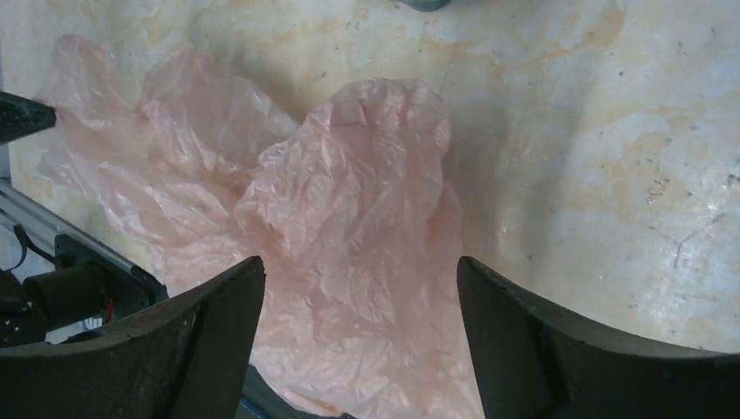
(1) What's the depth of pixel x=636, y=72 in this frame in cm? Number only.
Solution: 17.5
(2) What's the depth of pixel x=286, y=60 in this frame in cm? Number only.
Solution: 27.0
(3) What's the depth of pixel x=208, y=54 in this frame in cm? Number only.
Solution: 30.7
